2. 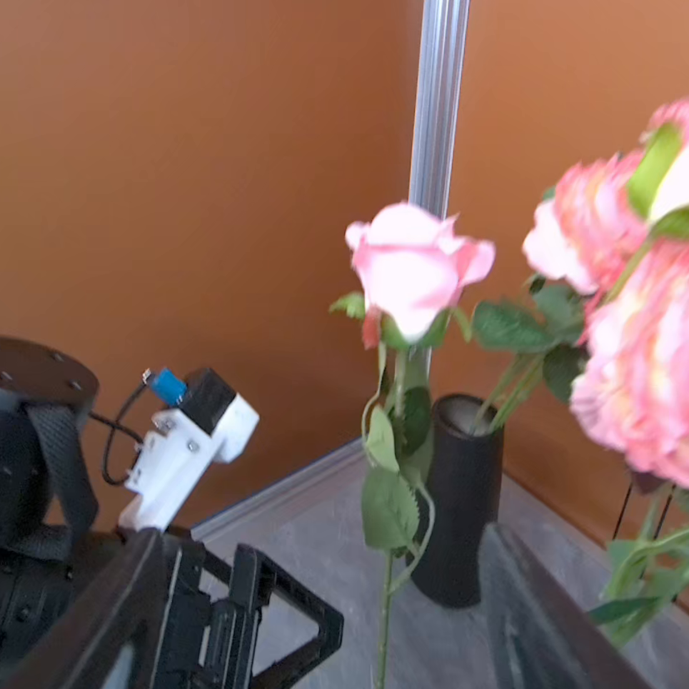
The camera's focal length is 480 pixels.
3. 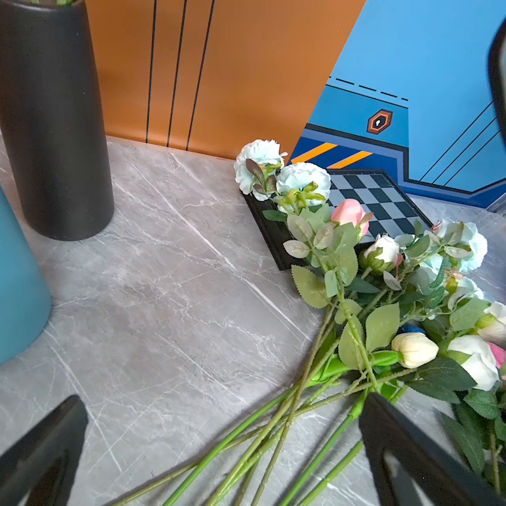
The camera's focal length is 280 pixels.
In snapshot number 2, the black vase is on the right.
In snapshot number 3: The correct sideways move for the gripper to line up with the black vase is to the left.
